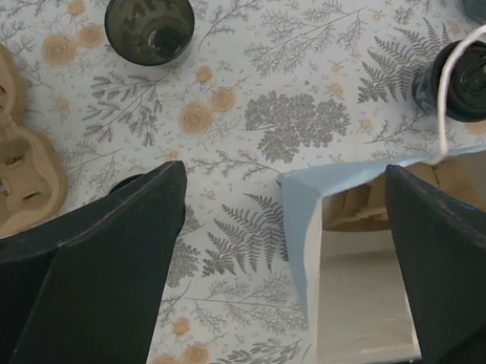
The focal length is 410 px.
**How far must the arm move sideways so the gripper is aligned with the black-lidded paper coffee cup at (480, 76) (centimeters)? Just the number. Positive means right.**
20.6

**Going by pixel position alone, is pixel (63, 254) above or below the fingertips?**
below

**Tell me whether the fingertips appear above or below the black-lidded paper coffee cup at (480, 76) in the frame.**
below

